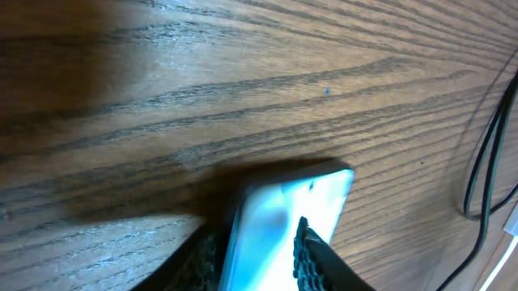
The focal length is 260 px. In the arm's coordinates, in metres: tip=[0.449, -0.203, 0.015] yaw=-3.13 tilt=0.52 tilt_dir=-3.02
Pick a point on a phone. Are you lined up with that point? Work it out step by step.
Phone: pixel (306, 193)
Where the gripper would land: (252, 232)
Gap right in the image ≈ 0.025 m
Gap up in the image ≈ 0.009 m
Image right, in the arm's axes = (cos(yaw), sin(yaw)) = (cos(-3.13), sin(-3.13)) = (-1.000, -0.012)
Image up, in the arm's axes = (-sin(yaw), cos(yaw)) = (0.012, -1.000)
Move = gap right × image right + gap up × image up = 0.025 × (-1.000, -0.012) + 0.009 × (0.012, -1.000) = (-0.025, -0.009) m
New position = tip + move = (0.449, -0.203) + (-0.025, -0.009) = (0.424, -0.212) m
Length of the move = √((-0.025)² + (-0.009)²) = 0.027 m
Lined up (within 0.02 m)? 0.027 ≥ 0.02, so no
